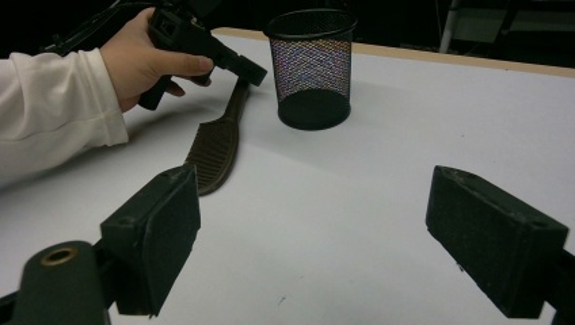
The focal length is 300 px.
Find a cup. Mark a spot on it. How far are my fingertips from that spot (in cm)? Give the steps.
Where the fingertips would meet: pixel (310, 179), depth ≈ 11.2 cm
Cup: pixel (312, 69), depth ≈ 26.9 cm
Forward = object depth - fingertip depth = 26.9 - 11.2 = 15.7 cm
Right of the fingertips ≈ 1.4 cm
Down from the fingertips ≈ -9.1 cm
Total distance = √(forward² + right² + down²) = √(15.7² + 1.4² + (-9.1)²) = 18.2 cm
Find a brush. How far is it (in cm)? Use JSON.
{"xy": [212, 152], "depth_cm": 29.1}
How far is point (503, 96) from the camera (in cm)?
32.6
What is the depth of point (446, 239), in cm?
8.8
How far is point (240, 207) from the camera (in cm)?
24.2
